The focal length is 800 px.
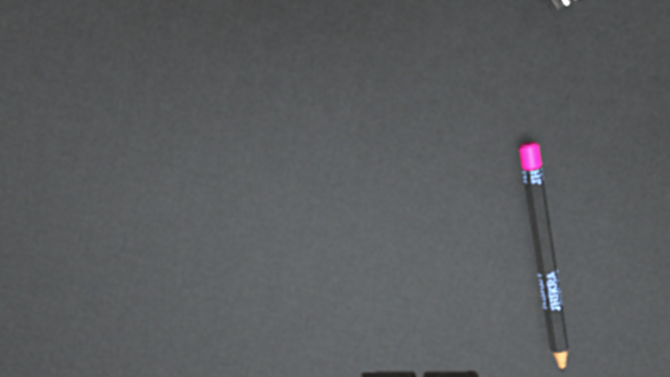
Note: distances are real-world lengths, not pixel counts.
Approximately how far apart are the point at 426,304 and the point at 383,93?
3.82 inches

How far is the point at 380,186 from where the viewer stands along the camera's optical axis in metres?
0.348

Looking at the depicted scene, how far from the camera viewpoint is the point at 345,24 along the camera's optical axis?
333 millimetres

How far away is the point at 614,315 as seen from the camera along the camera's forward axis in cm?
36.2

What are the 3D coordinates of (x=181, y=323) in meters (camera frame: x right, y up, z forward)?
(-0.070, -0.061, 0.362)

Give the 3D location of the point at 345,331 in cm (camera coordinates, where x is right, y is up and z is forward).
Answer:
(0.5, -6.5, 36.3)

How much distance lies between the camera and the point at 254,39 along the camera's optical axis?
33.4 cm

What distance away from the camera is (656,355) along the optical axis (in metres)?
0.367

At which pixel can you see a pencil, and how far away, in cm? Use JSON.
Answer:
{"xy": [544, 250], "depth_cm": 34.7}

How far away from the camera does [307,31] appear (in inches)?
13.14

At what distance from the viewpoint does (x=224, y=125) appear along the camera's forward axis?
13.46 inches

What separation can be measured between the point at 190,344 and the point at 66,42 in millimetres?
142

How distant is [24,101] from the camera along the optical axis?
33.9 centimetres

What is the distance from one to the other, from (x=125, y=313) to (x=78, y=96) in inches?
3.86
